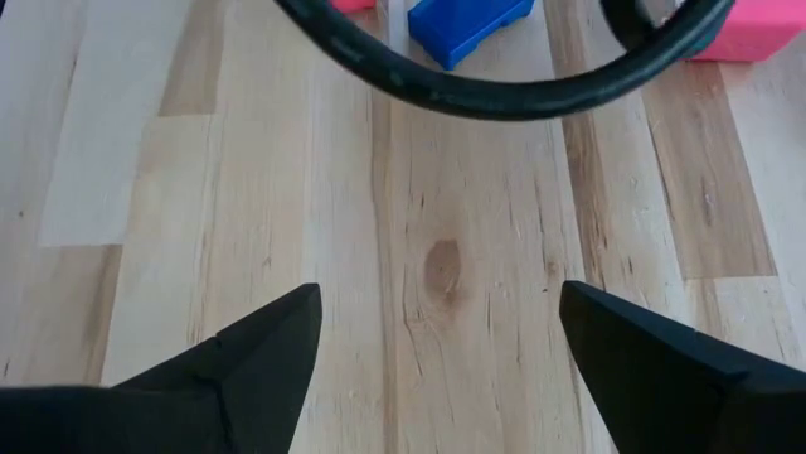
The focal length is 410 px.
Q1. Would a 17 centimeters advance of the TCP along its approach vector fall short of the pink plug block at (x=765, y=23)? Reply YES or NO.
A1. NO

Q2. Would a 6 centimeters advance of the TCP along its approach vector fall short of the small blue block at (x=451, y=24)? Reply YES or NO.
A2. YES

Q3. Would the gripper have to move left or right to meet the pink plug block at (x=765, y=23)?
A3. right

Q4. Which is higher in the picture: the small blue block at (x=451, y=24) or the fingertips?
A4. the small blue block at (x=451, y=24)

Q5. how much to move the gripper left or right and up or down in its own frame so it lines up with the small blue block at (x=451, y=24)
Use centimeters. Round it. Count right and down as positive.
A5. [1, -8]

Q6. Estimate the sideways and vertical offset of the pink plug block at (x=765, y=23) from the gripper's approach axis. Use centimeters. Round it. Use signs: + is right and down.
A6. [15, -8]

